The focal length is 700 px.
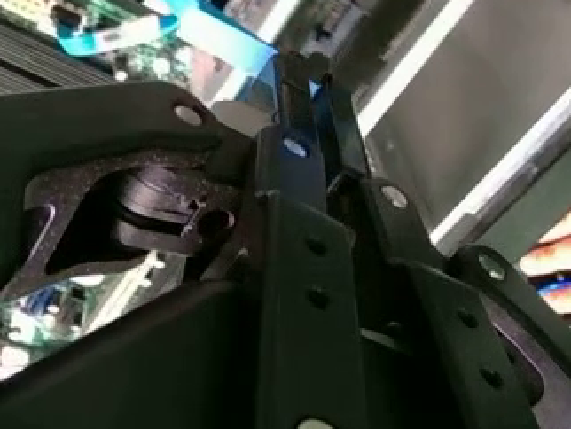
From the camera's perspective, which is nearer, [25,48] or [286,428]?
[286,428]

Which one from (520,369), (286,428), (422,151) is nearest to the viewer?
(286,428)

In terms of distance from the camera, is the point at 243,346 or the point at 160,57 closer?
the point at 243,346

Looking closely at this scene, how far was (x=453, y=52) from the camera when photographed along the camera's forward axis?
0.973ft

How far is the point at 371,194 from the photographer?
12.6cm

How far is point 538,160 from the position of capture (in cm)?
20.8

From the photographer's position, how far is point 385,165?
30.7 centimetres

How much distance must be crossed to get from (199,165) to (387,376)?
1.72 inches

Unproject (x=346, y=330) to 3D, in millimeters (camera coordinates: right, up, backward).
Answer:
(7, -13, -83)

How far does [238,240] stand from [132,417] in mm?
38

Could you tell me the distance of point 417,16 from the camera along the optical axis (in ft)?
0.631

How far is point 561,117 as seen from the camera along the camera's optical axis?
20.2cm

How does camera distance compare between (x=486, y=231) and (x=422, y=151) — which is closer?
(x=486, y=231)

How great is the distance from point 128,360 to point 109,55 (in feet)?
0.922

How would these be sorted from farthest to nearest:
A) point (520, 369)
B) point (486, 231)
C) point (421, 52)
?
point (486, 231), point (421, 52), point (520, 369)

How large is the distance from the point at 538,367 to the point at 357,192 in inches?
1.61

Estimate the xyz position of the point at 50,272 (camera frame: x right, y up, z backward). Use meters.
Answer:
(-0.034, -0.008, -0.100)

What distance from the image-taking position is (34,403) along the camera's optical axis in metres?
0.065

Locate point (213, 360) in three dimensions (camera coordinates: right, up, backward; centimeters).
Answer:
(-0.8, -1.6, -8.0)

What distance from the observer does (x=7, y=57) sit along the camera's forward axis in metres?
0.321

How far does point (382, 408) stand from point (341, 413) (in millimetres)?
15

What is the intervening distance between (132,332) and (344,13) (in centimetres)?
13.4

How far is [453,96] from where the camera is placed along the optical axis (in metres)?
0.286
